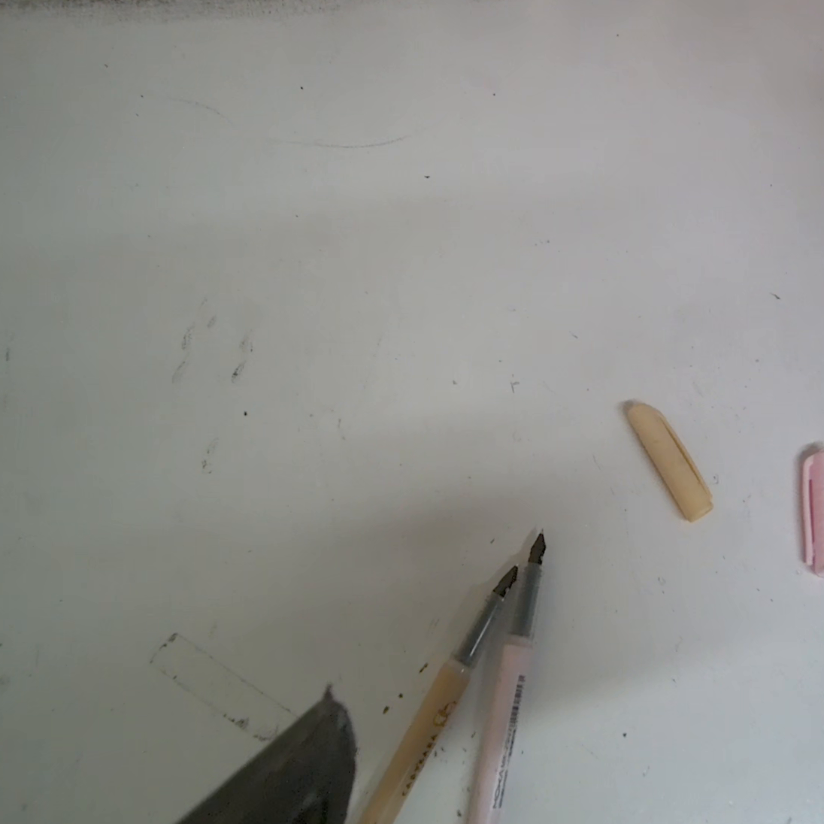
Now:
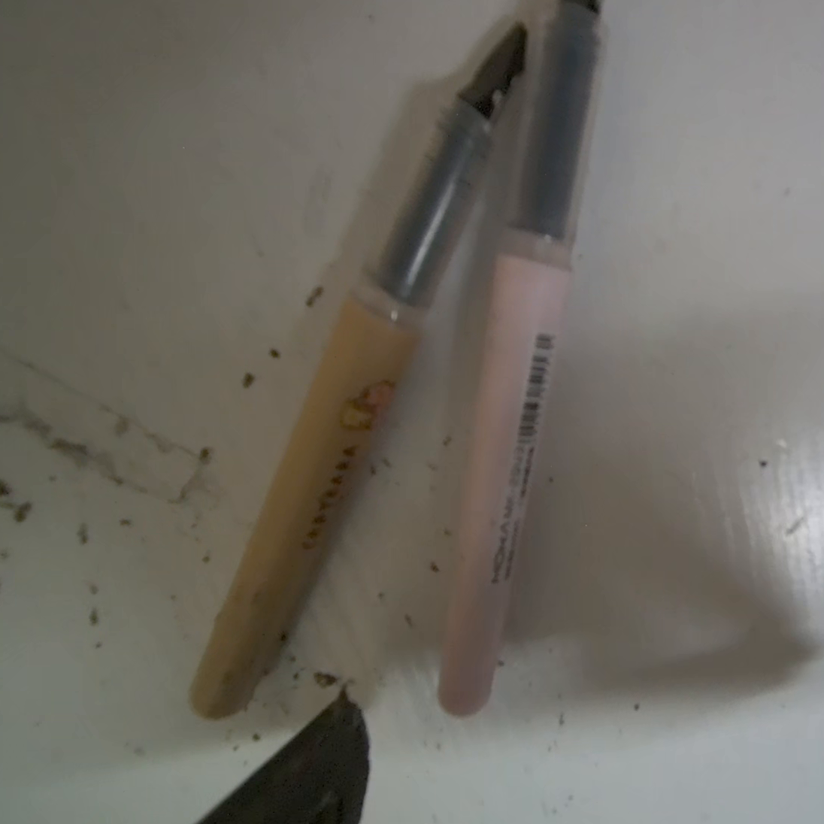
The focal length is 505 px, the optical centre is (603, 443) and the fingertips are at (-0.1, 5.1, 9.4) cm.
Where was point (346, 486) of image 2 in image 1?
[427, 758]
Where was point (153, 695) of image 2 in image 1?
out of view
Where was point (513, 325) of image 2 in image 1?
[509, 672]
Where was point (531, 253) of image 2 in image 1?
[517, 643]
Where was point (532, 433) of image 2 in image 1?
[516, 722]
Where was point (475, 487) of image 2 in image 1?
[487, 752]
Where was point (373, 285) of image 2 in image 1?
[454, 659]
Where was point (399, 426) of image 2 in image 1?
[453, 728]
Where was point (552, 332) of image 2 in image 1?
[525, 674]
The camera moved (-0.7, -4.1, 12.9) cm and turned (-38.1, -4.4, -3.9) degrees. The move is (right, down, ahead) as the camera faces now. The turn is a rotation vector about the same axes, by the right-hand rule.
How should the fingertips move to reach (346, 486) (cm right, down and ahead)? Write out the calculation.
Same point in image 1: (427, 758)
Lens distortion: small
Without the rotation = (427, 758) rotated by (38.1, 4.4, 3.9) degrees = (485, 377)
Disparity in x = 485 − 346 = 139 px
Pixels from centre = 485 − 603 = -118 px
Depth = (focal length × move right − pixels from centre × move ahead) ÷ disparity = (505 × (-0.7) − (-118) × 12.9) ÷ 139 = (-353.5 − (-1522.2)) ÷ 139 = 1168.7 ÷ 139 = 8.4 cm
Right of the camera = (x − centre x) × depth ÷ focal length = (346 − 603) × 8.4 ÷ 505 = -4.3 cm
Down from the camera = (y − centre y) × depth ÷ focal length = (486 − 443) × 8.4 ÷ 505 = 0.7 cm
Offset = (right, down, depth) − fingertips = (-4.3, 0.7, 8.4) − (-0.1, 5.1, 9.4) = (-4.2, -4.4, -1.0) cm
Between the fingers? no
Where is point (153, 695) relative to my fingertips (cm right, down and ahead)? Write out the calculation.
Same point in image 1: out of view, so can't triangulate
Estimated depth ≈ 10.2 cm
Right of the camera ≈ -9.1 cm
Down from the camera ≈ 4.8 cm
Offset = (right, down, depth) − fingertips = (-9.1, 4.8, 10.2) − (-0.1, 5.1, 9.4) = (-9.0, -0.3, 0.8) cm
Between the fingers? no
